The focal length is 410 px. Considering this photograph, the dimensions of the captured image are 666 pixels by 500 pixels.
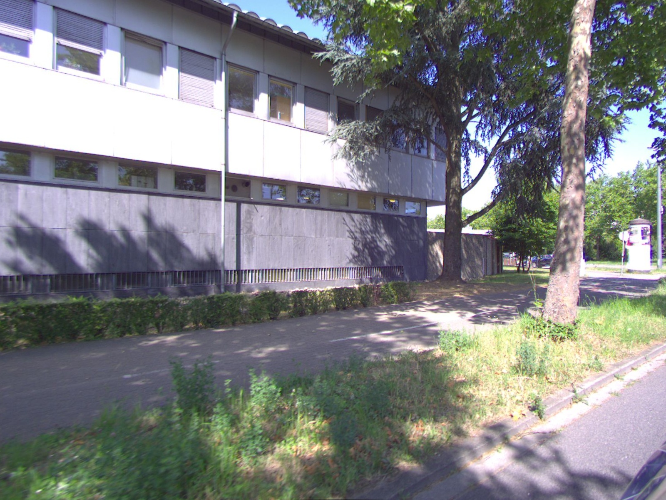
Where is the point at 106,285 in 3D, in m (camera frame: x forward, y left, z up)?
(11.52, 6.24, -0.95)

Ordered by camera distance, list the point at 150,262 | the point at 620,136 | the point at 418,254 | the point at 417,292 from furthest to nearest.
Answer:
1. the point at 418,254
2. the point at 620,136
3. the point at 417,292
4. the point at 150,262

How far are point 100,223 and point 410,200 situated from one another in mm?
13636

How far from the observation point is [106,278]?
11.6 metres

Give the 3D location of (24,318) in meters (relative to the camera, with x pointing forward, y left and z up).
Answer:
(6.33, 4.66, -0.99)

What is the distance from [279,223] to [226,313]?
269 inches

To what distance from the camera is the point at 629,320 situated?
7.63m

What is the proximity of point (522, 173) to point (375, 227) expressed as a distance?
6.27m

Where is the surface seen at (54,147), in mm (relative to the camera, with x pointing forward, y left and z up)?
(10297, 6868, 2427)

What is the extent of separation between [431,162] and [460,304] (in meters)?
9.92

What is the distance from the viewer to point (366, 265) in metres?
17.5

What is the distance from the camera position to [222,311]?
8.23 metres

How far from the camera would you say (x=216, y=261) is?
13382mm

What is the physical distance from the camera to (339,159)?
15.9 metres

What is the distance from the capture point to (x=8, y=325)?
244 inches

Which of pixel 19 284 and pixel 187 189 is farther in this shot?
pixel 187 189

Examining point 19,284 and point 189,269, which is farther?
point 189,269

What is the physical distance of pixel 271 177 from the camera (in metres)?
14.1

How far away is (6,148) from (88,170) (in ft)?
8.03

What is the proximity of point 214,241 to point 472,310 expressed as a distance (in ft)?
26.6

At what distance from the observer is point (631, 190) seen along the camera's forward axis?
2690 inches

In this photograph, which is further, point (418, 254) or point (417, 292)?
point (418, 254)

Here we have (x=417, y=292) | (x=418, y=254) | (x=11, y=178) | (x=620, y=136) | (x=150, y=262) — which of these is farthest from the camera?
(x=418, y=254)
